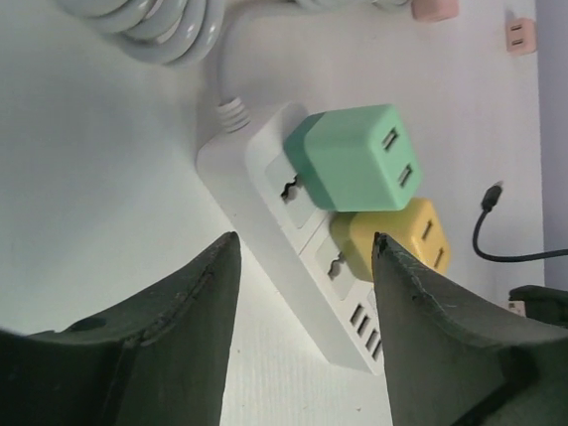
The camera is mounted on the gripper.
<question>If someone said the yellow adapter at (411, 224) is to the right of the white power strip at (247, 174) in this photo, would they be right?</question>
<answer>Yes.</answer>
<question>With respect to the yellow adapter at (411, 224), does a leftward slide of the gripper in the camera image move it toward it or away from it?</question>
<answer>Away from it.</answer>
